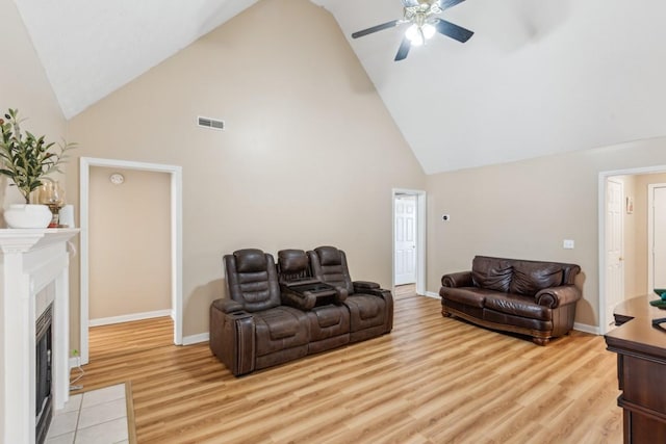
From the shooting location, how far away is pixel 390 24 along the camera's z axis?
293cm

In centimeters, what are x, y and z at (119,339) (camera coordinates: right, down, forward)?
(-270, 148, 405)

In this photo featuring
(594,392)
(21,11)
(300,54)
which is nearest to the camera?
(21,11)

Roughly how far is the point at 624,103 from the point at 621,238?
2132 millimetres

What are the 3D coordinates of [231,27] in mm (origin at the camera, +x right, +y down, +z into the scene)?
(-1292, -2479, 4094)

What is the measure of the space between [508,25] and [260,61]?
3058mm

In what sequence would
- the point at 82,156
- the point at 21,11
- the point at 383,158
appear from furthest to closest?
the point at 383,158, the point at 82,156, the point at 21,11

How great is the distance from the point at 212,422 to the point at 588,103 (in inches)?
203

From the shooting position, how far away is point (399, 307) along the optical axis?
558 cm

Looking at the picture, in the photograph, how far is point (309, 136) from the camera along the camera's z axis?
4832mm

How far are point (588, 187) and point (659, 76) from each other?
1455 millimetres

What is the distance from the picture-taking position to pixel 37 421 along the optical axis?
6.29 feet

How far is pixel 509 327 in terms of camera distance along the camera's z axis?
4.13m

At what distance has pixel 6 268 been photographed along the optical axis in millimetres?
1394

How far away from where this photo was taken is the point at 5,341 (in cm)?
142

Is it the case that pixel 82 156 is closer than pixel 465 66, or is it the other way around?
pixel 82 156

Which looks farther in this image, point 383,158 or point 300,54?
point 383,158

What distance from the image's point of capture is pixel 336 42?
5.15m

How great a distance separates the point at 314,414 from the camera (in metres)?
2.46

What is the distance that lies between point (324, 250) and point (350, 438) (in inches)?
102

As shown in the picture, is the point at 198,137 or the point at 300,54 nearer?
the point at 198,137

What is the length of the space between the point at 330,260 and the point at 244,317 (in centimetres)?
168

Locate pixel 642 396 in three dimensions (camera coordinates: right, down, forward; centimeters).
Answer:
(124, 70, 128)
